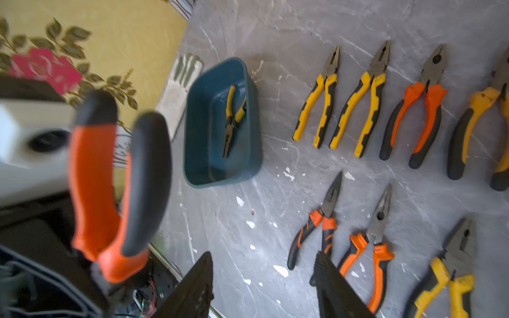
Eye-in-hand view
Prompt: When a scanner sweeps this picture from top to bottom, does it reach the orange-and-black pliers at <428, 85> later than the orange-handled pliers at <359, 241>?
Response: no

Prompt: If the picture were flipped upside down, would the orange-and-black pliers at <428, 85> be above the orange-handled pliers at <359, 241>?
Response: no

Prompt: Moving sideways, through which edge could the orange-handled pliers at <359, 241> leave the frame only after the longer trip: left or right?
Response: left

